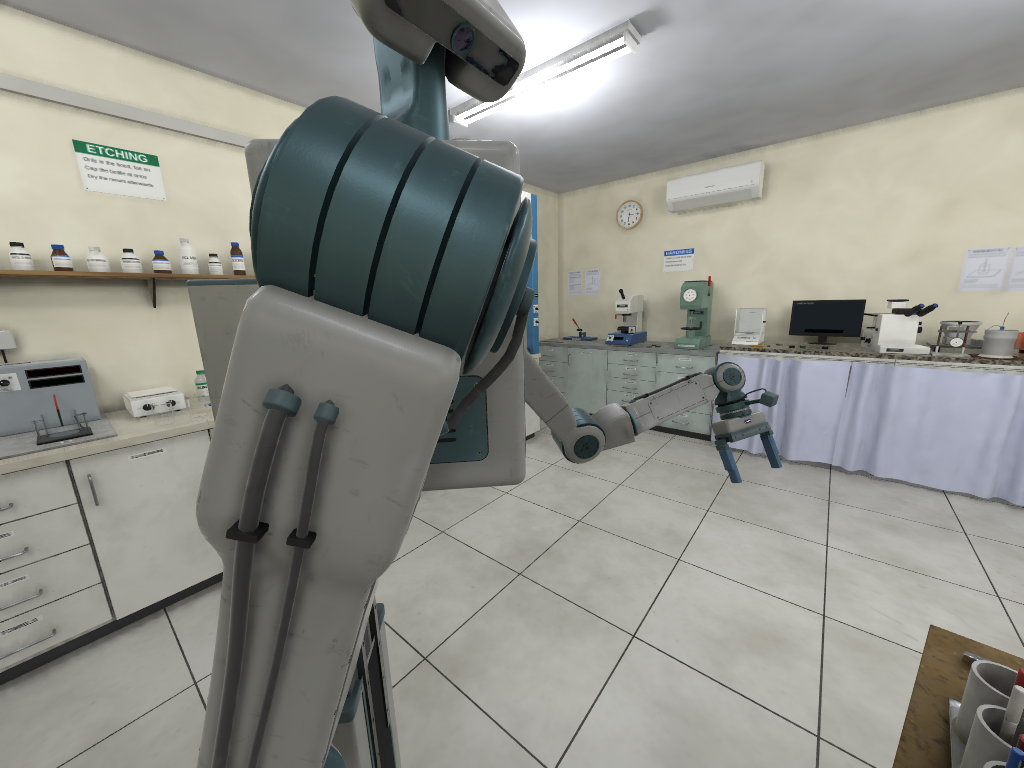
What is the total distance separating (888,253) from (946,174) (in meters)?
0.577

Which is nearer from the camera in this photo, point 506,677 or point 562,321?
point 506,677

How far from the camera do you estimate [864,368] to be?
2722 mm

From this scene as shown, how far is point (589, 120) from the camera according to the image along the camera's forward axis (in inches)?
111.03

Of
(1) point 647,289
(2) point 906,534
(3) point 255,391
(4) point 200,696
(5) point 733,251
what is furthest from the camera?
(1) point 647,289

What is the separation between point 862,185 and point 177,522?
5055 millimetres

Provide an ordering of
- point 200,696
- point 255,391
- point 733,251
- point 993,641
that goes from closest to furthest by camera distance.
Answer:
point 255,391, point 200,696, point 993,641, point 733,251

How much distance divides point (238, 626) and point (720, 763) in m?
1.597

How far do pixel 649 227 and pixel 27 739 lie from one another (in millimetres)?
5129

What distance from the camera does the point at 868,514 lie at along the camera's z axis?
2385 millimetres

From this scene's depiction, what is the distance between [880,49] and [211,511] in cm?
342.6

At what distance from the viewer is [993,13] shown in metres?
1.833

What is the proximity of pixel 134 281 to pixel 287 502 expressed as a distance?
2.698 m

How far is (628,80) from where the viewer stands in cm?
231.2

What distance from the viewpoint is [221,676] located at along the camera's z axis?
19.0 cm

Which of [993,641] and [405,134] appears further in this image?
[993,641]

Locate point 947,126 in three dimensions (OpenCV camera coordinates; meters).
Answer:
(3.125, -1.847, 2.749)

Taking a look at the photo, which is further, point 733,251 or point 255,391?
point 733,251

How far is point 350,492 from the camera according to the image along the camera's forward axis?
0.160 meters

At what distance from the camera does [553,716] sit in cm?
128.6

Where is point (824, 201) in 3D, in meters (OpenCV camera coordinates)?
(2.640, -1.542, 3.237)

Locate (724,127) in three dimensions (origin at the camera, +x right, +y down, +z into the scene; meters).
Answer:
(1.668, -2.013, 3.007)

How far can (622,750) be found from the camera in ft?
3.885
